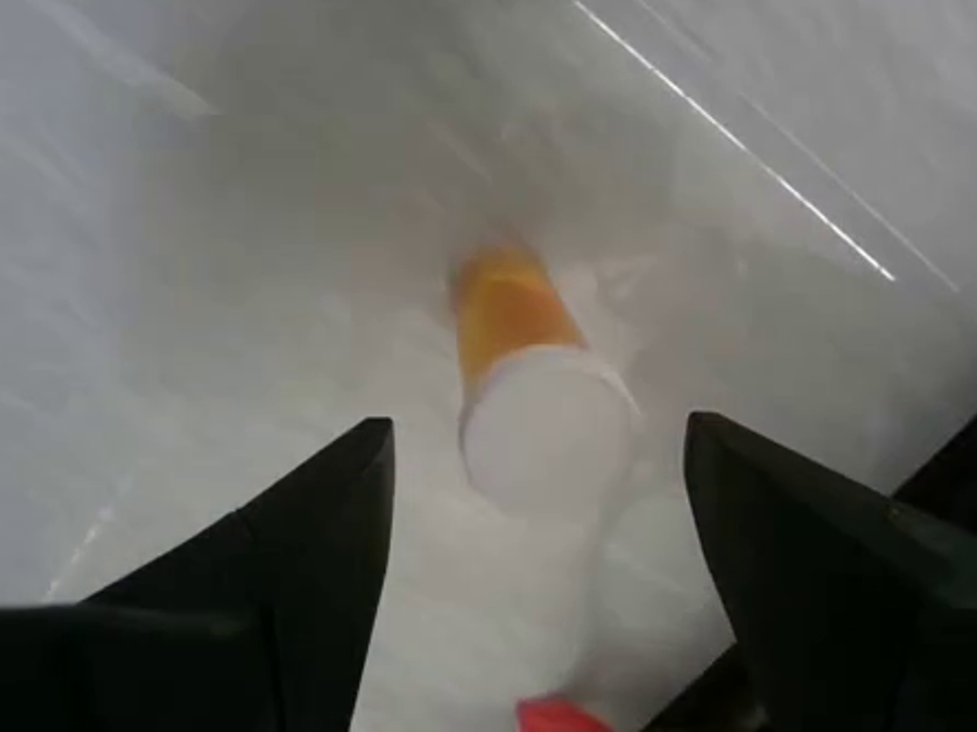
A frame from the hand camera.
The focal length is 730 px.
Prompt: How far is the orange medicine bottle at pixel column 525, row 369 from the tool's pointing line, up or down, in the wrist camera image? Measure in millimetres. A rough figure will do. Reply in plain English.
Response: It's 20 millimeters up.

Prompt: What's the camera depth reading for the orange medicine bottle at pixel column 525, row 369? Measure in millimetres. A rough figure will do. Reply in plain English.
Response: I'd estimate 89 millimeters.

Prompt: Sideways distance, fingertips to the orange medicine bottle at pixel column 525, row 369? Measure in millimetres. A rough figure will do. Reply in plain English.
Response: 6 millimeters to the left, roughly.

